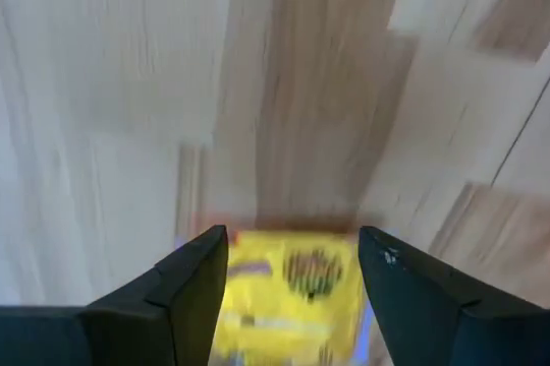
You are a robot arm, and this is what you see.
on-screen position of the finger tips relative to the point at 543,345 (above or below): above
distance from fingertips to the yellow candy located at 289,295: 33 millimeters
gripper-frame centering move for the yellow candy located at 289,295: 1 millimeter to the left, then 31 millimeters down
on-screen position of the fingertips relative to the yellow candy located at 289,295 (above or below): above
